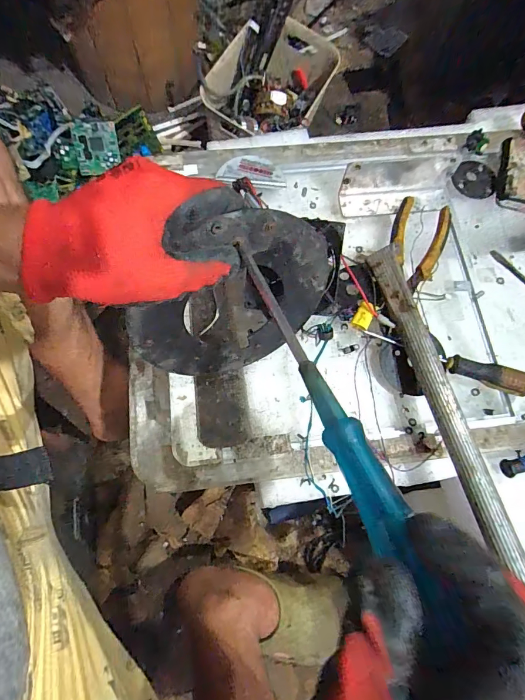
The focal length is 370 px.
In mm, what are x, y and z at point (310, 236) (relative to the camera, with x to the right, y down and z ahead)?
(38, -89, 294)

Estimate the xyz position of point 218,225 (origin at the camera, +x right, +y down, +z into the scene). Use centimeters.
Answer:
(-2.9, -8.3, 25.1)

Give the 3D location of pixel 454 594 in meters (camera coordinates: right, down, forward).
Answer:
(0.069, 0.087, 0.134)

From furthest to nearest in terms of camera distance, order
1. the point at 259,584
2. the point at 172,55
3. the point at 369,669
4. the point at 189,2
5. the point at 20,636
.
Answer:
the point at 172,55 → the point at 189,2 → the point at 259,584 → the point at 20,636 → the point at 369,669

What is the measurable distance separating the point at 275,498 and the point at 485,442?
21.6 centimetres

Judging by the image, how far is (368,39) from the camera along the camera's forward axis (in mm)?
986

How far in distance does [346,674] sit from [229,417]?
25.3 centimetres

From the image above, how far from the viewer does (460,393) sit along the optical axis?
1.295ft

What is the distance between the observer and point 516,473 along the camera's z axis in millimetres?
375

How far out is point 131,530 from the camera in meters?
0.59

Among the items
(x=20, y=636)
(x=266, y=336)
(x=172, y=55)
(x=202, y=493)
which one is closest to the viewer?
(x=20, y=636)

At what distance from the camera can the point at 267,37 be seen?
762 mm

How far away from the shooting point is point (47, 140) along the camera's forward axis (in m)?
0.74

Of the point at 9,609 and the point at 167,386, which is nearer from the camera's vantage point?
the point at 9,609

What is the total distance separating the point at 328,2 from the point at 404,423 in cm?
125.1

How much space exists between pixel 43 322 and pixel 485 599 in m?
0.47

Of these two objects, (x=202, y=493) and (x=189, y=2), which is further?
(x=189, y=2)

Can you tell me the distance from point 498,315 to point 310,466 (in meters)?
0.28

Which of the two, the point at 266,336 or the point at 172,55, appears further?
the point at 172,55

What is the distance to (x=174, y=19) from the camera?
710 mm

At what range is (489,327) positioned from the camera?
16.85 inches

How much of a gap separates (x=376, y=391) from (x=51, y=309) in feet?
1.24

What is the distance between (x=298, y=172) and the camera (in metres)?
0.47
